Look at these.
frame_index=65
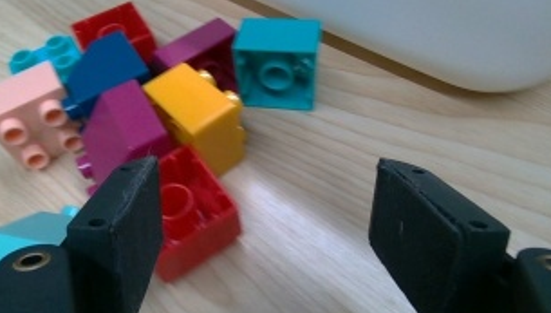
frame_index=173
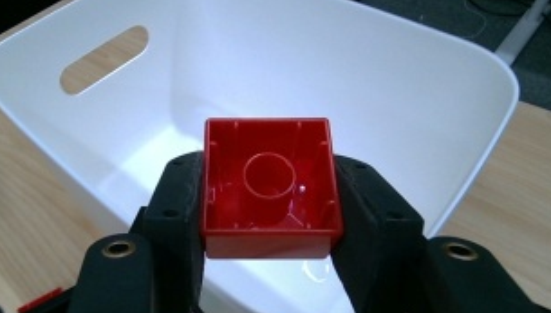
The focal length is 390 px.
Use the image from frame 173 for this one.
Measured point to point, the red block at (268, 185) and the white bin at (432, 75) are 16.7 cm apart.
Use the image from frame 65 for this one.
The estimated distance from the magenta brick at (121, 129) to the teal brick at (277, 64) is 6.4 cm.
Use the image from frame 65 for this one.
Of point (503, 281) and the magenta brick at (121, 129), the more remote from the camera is the magenta brick at (121, 129).
